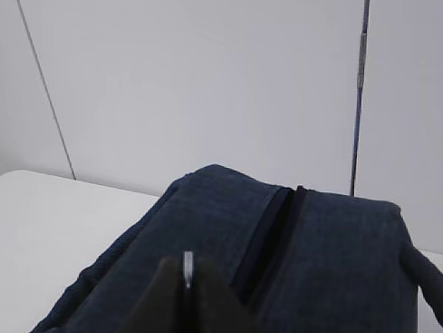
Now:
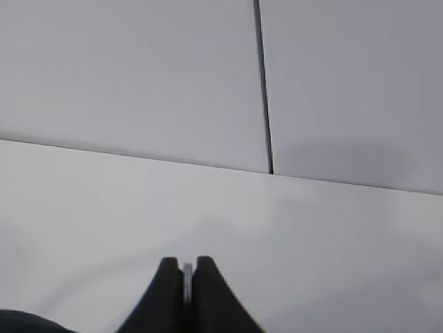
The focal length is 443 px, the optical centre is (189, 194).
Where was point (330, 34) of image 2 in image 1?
[408, 118]
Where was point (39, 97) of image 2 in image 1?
[156, 153]
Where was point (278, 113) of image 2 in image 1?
[358, 178]
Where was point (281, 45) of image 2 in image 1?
[368, 123]
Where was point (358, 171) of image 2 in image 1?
[423, 233]
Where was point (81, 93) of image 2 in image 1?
[193, 151]
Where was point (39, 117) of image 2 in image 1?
[150, 169]
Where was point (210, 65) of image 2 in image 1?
[308, 135]
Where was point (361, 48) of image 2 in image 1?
[433, 130]
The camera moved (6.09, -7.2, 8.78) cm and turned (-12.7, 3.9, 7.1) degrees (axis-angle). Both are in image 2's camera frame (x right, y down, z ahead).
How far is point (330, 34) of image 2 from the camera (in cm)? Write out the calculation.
Match in image 1: (408, 118)
Lens distortion: small
Corrected for the turn = (408, 118) rotated by (12.7, -3.9, -7.1) degrees = (368, -11)
Disparity in y = -11 - 34 = -45 px
Pixels from centre = -11 - 194 = -205 px
Depth = (focal length · move down - pixels from centre · move ahead) / disparity = (443 · (-7.2) - (-205) · 8.78) / (-45) = (-3189.6 - (-1799.9)) / (-45) = -1389.7 / (-45) = 30.9 cm
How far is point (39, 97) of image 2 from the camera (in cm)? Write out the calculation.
Match in image 1: (156, 153)
Lens distortion: small
Corrected for the turn = (156, 153) rotated by (12.7, -3.9, -7.1) degrees = (112, 56)
Disparity in x = 112 - 39 = 73 px
Pixels from centre = 112 - 189 = -77 px
Depth = (focal length · move right - pixels from centre · move ahead) / disparity = (443 · 6.09 - (-77) · 8.78) / 73 = (2697.87 - (-676.06)) / 73 = 3373.93 / 73 = 46.2 cm
